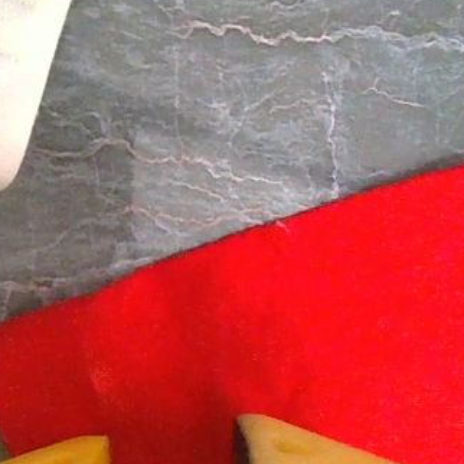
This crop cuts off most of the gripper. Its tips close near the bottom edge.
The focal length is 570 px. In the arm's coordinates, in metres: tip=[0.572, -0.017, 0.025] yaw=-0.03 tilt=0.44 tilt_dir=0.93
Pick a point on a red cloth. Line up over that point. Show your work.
Red cloth: at (434, 320)
Spot straight below the gripper: (165, 438)
Offset right in the image ≈ 0.049 m
Offset up in the image ≈ 0.017 m
Image right, in the arm's axes = (cos(yaw), sin(yaw)) = (cos(-0.03), sin(-0.03)) = (1.000, -0.030)
Image up, in the arm's axes = (-sin(yaw), cos(yaw)) = (0.030, 1.000)
Move = offset right × image right + offset up × image up = 0.049 × (1.000, -0.030) + 0.017 × (0.030, 1.000) = (0.050, 0.016) m
Target = tip + move = (0.572, -0.017) + (0.050, 0.016) = (0.622, -0.001) m
Length of the move = √(0.050² + 0.016²) = 0.052 m
Lined up before the move (within 0.02 m)? 0.052 ≥ 0.02, so no
